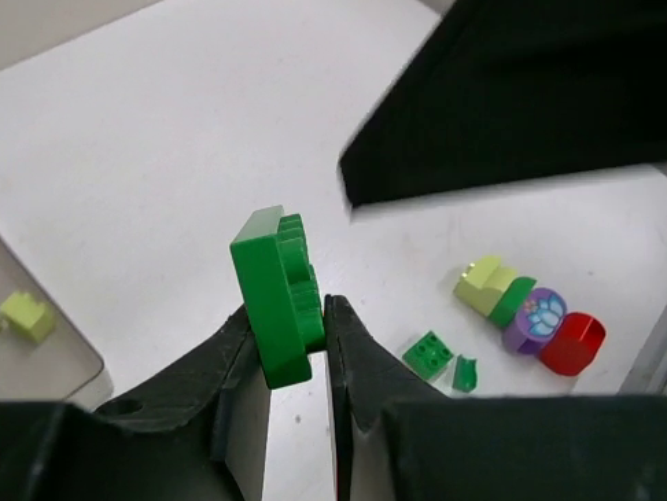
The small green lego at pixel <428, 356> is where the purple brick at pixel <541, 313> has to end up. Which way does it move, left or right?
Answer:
left
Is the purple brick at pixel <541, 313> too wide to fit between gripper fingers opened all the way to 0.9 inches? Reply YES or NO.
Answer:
YES
